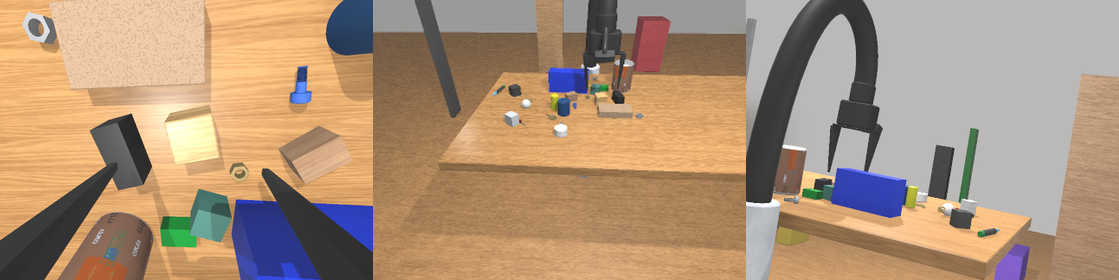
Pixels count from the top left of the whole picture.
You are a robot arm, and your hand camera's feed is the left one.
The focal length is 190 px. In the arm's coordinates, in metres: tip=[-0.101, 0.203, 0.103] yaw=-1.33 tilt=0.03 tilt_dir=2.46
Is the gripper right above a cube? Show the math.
Cube: at (191, 135)
Where the gripper would land: (190, 158)
Offset right in the picture ≈ 0.002 m
Offset up in the picture ≈ 0.020 m
Picture right, in the arm's axes = (cos(yaw), sin(yaw)) = (cos(-1.33), sin(-1.33)) = (0.238, -0.971)
Picture up, in the arm's axes = (-sin(yaw), cos(yaw)) = (0.971, 0.238)
Move = offset right × picture right + offset up × picture up = 0.002 × (0.238, -0.971) + 0.020 × (0.971, 0.238) = (0.020, 0.003) m
Target = tip + move = (-0.101, 0.203) + (0.020, 0.003) = (-0.081, 0.206) m
Length of the move = √(0.020² + 0.003²) = 0.02022 m
Lined up (within 0.02 m)? 0.02022 ≥ 0.02, so no
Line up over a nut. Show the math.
Nut: at (241, 175)
Where the gripper would land: (190, 158)
Offset right in the picture ≈ 0.052 m
Offset up in the picture ≈ -0.031 m
Picture right, in the arm's axes = (cos(yaw), sin(yaw)) = (cos(-1.33), sin(-1.33)) = (0.238, -0.971)
Picture up, in the arm's axes = (-sin(yaw), cos(yaw)) = (0.971, 0.238)
Move = offset right × picture right + offset up × picture up = 0.052 × (0.238, -0.971) + (-0.031) × (0.971, 0.238) = (-0.018, -0.058) m
Target = tip + move = (-0.101, 0.203) + (-0.018, -0.058) = (-0.119, 0.145) m
Length of the move = √((-0.018)² + (-0.058)²) = 0.061 m
Lined up before the move (within 0.02 m)? 0.061 ≥ 0.02, so no
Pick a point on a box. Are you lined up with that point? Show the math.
Box: at (131, 42)
Where the gripper would land: (190, 158)
Offset right in the picture ≈ -0.045 m
Offset up in the picture ≈ 0.084 m
Picture right, in the arm's axes = (cos(yaw), sin(yaw)) = (cos(-1.33), sin(-1.33)) = (0.238, -0.971)
Picture up, in the arm's axes = (-sin(yaw), cos(yaw)) = (0.971, 0.238)
Move = offset right × picture right + offset up × picture up = -0.045 × (0.238, -0.971) + 0.084 × (0.971, 0.238) = (0.071, 0.064) m
Target = tip + move = (-0.101, 0.203) + (0.071, 0.064) = (-0.030, 0.267) m
Length of the move = √(0.071² + 0.064²) = 0.096 m
Lined up (within 0.02 m)? 0.096 ≥ 0.02, so no
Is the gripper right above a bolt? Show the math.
Bolt: at (301, 87)
Where the gripper would land: (190, 158)
Offset right in the picture ≈ 0.088 m
Offset up in the picture ≈ 0.056 m
Picture right, in the arm's axes = (cos(yaw), sin(yaw)) = (cos(-1.33), sin(-1.33)) = (0.238, -0.971)
Picture up, in the arm's axes = (-sin(yaw), cos(yaw)) = (0.971, 0.238)
Move = offset right × picture right + offset up × picture up = 0.088 × (0.238, -0.971) + 0.056 × (0.971, 0.238) = (0.075, -0.072) m
Target = tip + move = (-0.101, 0.203) + (0.075, -0.072) = (-0.026, 0.131) m
Length of the move = √(0.075² + (-0.072)²) = 0.104 m
Lined up (within 0.02 m)? 0.104 ≥ 0.02, so no
